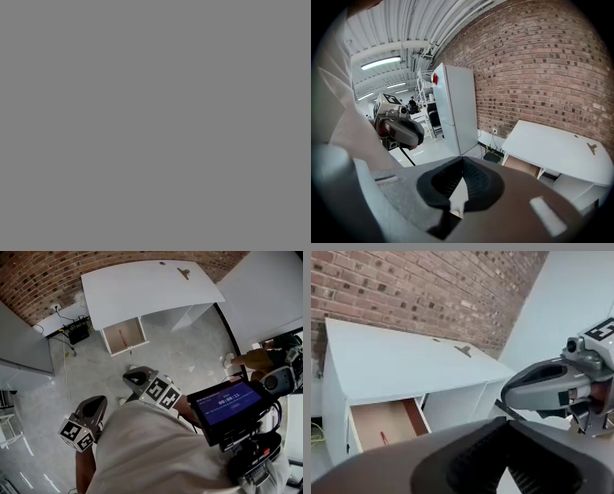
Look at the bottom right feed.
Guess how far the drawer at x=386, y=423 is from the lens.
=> 73.8 centimetres
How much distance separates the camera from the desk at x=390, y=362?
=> 73.8 centimetres
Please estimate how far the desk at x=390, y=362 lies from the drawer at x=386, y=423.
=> 26.1 centimetres
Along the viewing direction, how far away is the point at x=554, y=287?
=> 175.1 centimetres
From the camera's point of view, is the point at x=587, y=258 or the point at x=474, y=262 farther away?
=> the point at x=587, y=258
